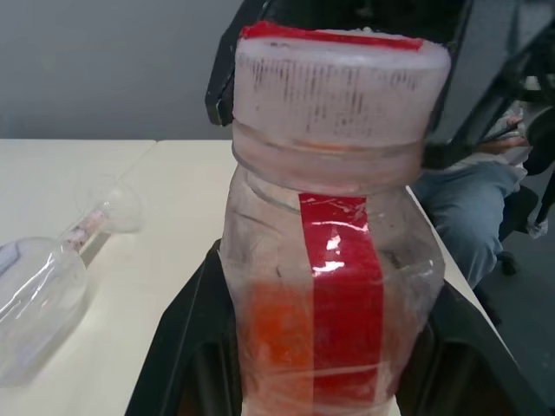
**Find the depth of point (54, 262). I need it in cm. Round it. Leave out the unit.**
24

**What's the camera depth reading for point (165, 342)? I need it in cm. Round it. Leave out the unit.**
6

**From the camera, how far is point (88, 296)? I need it in cm. Round it. Leave out the unit.**
27

**Estimate the distance from the camera to point (490, 177). I need it in cm. Round it. Leave out the unit.**
92

**Which one's further back, point (65, 341) or point (427, 389)?**
point (65, 341)

**Any idea how far point (165, 342) is from point (65, 341)? I need it in cm. Round it. Leave out the unit.**
23

**Distance of point (68, 251) from the lens? I need it in cm. Round it. Leave out the unit.**
25

**Straight-line distance, point (54, 262) to point (427, 389)? I need it in cm. Round it. Leave out the unit.**
25

